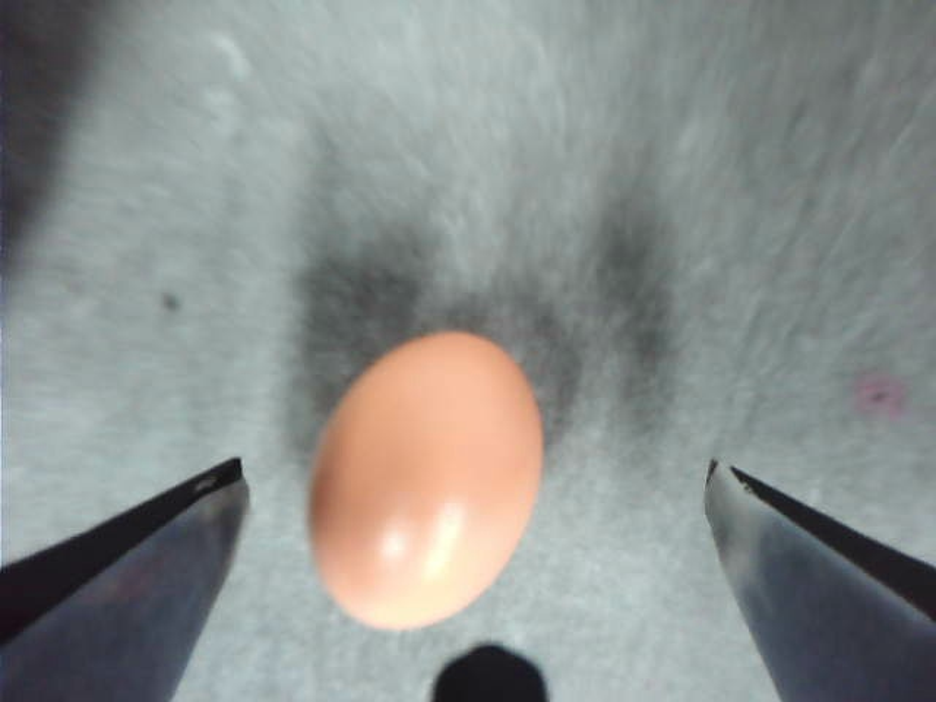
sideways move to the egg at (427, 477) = left: 1 cm
